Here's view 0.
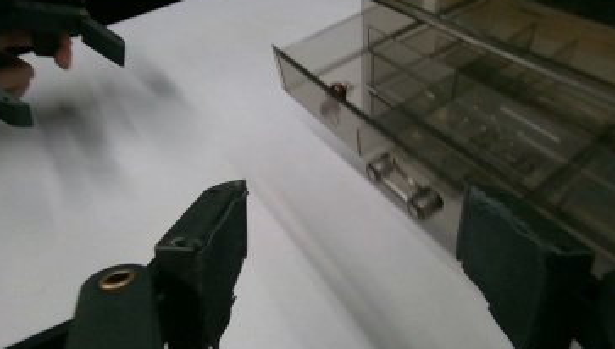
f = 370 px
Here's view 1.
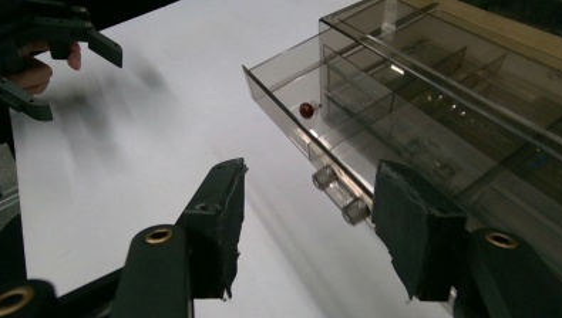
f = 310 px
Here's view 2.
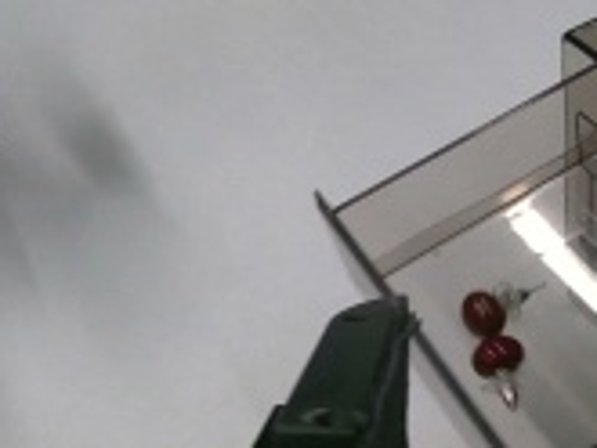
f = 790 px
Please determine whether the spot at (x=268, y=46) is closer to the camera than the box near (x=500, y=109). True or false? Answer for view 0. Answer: false
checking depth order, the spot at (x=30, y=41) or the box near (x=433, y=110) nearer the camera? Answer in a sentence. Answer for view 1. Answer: That's the box near (x=433, y=110).
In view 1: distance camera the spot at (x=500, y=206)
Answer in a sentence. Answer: It's 16.4 cm away.
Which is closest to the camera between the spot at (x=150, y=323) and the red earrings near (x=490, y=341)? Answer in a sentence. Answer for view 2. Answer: The red earrings near (x=490, y=341) sit closer.
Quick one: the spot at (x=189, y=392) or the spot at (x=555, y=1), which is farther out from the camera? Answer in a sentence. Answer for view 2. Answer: The spot at (x=555, y=1) is further.
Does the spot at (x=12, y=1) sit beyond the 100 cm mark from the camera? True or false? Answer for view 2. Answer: false
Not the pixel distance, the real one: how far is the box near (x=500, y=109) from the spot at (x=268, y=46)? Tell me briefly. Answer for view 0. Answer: Around 28.6 cm, point to point.
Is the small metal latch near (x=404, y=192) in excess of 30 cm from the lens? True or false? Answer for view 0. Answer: false
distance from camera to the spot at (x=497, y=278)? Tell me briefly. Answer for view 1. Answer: Depth: 5.6 cm.
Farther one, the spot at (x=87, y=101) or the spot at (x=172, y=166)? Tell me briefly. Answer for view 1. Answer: Farther: the spot at (x=87, y=101)
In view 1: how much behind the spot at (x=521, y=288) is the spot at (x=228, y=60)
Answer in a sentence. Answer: Depth difference is 33.4 cm.
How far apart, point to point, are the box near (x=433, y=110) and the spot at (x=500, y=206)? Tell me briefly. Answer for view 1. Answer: Roughly 6.2 cm in a straight line.
